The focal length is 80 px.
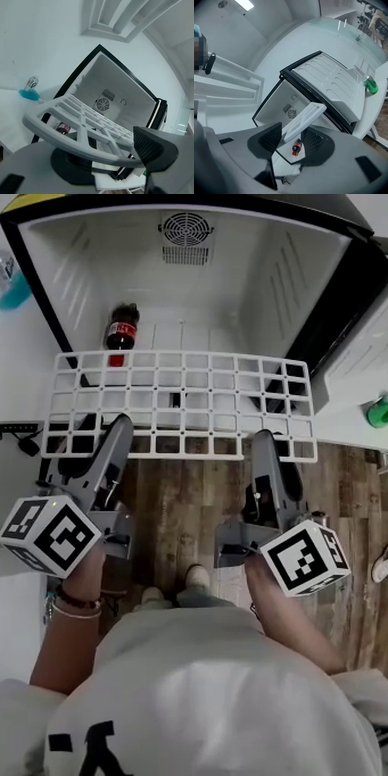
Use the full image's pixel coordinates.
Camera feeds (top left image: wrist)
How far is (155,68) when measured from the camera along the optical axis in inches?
37.85

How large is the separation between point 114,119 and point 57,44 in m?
0.880

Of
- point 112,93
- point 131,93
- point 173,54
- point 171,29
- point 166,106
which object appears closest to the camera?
point 166,106

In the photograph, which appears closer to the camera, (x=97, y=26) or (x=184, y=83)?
(x=97, y=26)

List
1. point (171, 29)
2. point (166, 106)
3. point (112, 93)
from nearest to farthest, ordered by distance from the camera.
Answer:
point (166, 106), point (112, 93), point (171, 29)

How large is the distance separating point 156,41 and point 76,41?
1593mm

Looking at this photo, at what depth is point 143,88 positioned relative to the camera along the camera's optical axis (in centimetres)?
30.1

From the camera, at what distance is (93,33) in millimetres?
768

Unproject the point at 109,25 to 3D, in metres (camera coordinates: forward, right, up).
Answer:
(0.808, 0.131, 1.013)

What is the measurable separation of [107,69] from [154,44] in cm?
151.9

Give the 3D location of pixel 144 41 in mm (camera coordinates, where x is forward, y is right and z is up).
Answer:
(927, 775, 950)

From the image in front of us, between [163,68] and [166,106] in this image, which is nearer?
[166,106]

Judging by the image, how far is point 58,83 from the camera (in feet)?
2.326

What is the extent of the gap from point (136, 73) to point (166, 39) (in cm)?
147.4

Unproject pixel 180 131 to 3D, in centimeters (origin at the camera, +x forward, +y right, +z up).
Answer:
(116.6, 203.9, -97.4)

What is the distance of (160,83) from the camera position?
3.217ft

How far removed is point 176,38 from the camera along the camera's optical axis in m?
0.780

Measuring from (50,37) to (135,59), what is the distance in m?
1.012

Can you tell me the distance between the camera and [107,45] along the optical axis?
2.633 ft

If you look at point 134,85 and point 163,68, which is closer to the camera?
point 134,85

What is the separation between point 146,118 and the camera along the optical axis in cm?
32.9

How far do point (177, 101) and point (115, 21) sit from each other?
205.0 cm

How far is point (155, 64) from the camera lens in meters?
0.961
